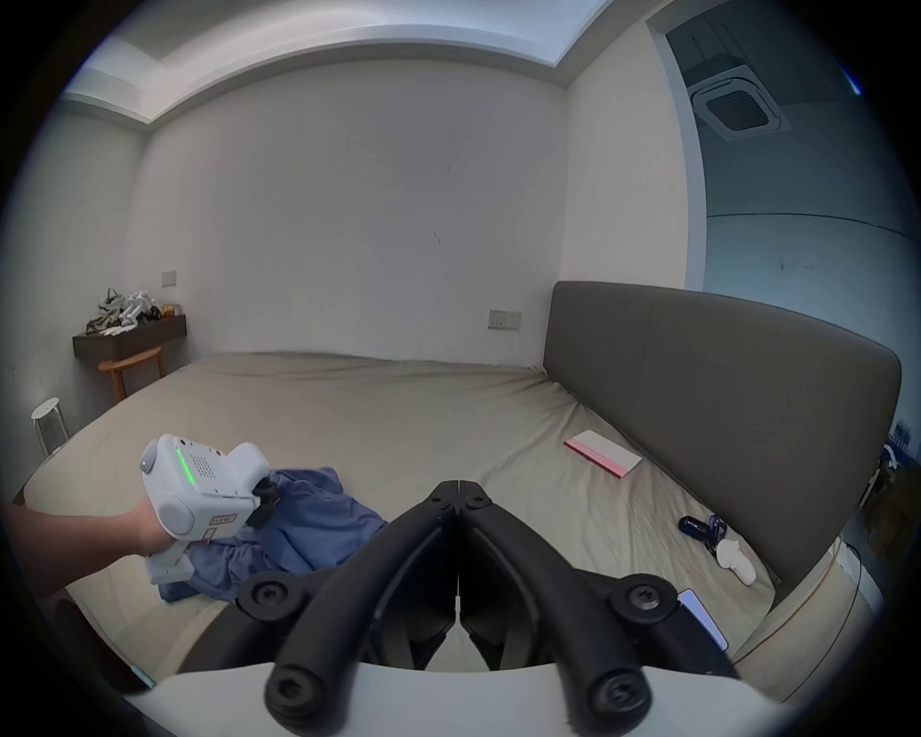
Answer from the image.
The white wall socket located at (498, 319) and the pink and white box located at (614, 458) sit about 0.945 m from each other.
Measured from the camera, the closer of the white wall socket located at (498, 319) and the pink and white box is the pink and white box.
